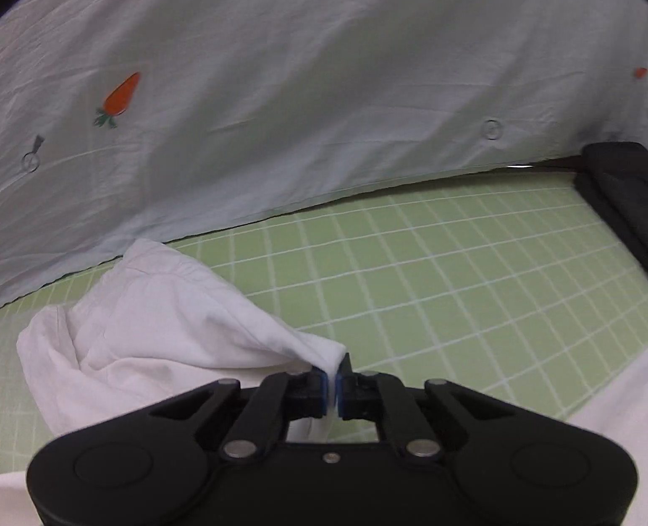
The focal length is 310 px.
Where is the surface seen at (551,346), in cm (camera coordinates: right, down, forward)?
(19.5, 6.9, 21.0)

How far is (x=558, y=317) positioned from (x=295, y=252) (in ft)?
0.872

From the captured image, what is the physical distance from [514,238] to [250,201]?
0.306 metres

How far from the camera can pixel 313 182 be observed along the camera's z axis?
352 millimetres

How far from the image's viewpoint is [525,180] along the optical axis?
41.0 centimetres

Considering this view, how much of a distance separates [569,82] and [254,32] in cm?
40.5

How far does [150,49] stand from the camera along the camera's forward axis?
226 millimetres

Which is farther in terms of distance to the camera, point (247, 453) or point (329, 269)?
point (329, 269)

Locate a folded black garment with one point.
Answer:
(626, 191)

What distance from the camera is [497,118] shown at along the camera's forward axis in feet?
1.070

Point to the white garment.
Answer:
(160,326)

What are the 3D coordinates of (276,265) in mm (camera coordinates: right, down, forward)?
(-45, 3, 298)

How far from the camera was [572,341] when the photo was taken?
209 mm

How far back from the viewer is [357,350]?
22.8cm

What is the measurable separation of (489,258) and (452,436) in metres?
0.270

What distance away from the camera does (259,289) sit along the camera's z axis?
27.7 centimetres

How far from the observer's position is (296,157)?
0.339m

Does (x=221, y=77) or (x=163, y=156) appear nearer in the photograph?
(x=221, y=77)

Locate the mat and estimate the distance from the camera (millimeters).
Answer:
(454, 284), 268 millimeters

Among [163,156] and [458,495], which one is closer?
[458,495]
